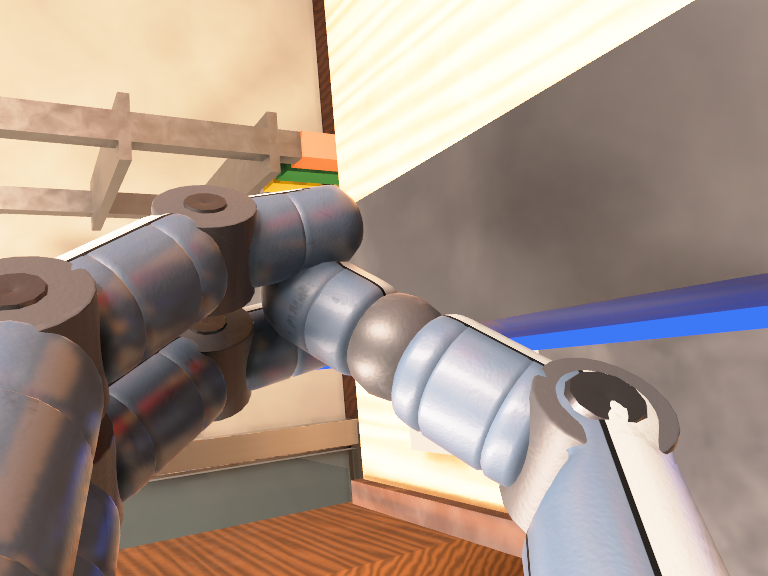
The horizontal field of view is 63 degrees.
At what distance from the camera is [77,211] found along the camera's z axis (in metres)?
2.180

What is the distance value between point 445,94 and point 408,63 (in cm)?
12.0

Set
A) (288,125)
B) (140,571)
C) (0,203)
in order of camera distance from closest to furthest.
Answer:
(140,571), (0,203), (288,125)

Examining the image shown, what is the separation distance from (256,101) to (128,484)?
3.220m

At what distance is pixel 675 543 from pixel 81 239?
2.870 meters

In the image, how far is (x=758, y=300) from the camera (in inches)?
5.79

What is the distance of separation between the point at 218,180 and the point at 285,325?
2.258m

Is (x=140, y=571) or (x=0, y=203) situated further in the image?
(x=0, y=203)

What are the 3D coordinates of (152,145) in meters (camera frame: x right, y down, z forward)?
(-0.607, -0.374, 1.640)

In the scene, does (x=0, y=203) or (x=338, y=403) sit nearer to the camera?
(x=0, y=203)

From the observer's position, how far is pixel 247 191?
1966 mm

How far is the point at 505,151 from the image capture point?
124mm

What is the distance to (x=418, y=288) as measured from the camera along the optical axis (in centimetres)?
15.2

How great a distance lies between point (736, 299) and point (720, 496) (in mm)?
301

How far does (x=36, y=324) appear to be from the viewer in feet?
0.219

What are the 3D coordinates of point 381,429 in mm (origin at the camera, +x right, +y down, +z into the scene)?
(-4, 236, 1043)

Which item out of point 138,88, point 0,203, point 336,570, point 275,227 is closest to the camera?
point 275,227

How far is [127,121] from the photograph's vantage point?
5.263ft

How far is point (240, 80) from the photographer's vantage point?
308.1 cm

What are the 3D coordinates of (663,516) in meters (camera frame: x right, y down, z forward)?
(0.030, 0.025, 0.068)

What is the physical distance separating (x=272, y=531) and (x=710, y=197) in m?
2.257

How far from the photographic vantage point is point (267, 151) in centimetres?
178.4

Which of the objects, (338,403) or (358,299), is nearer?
(358,299)
